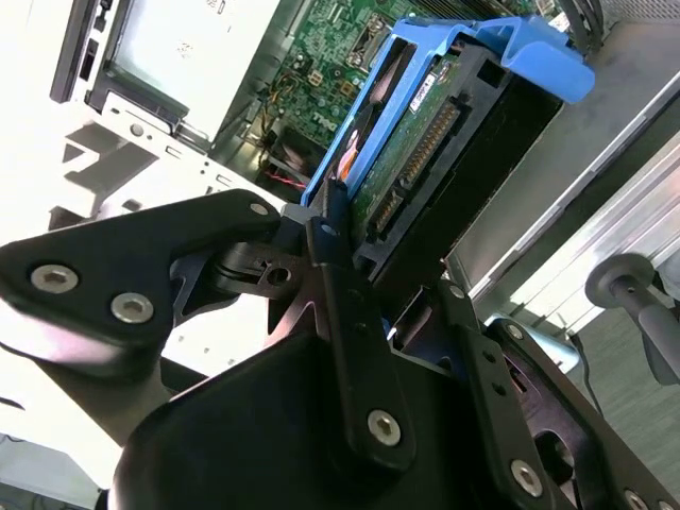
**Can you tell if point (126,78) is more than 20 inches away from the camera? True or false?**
false

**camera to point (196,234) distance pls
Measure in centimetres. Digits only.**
9.2

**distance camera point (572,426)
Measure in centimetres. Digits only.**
9.7

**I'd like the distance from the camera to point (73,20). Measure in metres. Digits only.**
0.246

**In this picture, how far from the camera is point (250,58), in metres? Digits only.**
0.268

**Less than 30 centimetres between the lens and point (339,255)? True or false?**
true

